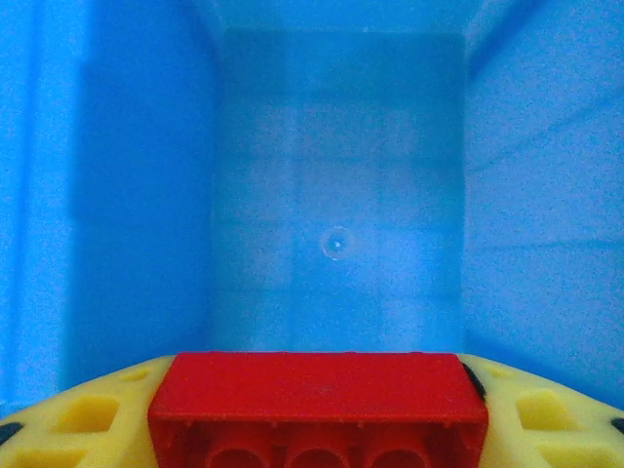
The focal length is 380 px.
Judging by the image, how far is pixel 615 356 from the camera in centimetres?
10.2

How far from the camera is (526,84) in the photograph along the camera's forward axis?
0.14 metres

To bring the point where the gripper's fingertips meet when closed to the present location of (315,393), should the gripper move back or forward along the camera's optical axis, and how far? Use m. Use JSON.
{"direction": "back", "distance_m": 0.026}

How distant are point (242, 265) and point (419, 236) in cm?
8.9

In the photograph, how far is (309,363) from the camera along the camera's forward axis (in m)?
0.07

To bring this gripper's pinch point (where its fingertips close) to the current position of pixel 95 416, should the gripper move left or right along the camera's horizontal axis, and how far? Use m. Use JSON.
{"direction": "left", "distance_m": 0.040}

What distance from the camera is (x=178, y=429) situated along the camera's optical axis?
0.07 metres

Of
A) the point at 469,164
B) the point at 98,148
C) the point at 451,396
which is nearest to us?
the point at 451,396

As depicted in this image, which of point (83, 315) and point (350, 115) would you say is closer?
point (83, 315)

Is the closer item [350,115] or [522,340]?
[522,340]

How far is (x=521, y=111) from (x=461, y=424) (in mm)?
128

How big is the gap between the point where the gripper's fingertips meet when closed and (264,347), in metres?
0.10

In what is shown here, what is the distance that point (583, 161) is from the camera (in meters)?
0.12

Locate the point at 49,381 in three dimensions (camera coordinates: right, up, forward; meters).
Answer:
(-0.054, -0.031, 0.080)

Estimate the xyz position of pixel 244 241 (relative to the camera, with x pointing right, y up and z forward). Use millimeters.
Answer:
(-31, -3, 190)

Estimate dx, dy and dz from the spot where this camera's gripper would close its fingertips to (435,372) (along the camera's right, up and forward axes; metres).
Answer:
(0.023, 0.009, -0.020)

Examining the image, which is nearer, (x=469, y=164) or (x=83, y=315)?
(x=83, y=315)

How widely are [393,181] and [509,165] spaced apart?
53 mm

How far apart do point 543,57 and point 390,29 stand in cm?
7.9

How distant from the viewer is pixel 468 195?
0.607 feet

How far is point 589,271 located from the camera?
0.368 feet

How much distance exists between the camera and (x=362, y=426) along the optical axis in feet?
0.21

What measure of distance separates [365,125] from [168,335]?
13.2 centimetres

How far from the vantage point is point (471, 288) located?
17.9 centimetres

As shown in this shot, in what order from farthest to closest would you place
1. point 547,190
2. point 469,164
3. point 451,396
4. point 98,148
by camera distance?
point 469,164 → point 547,190 → point 98,148 → point 451,396

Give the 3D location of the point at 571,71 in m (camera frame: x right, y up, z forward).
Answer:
(0.085, 0.053, 0.122)
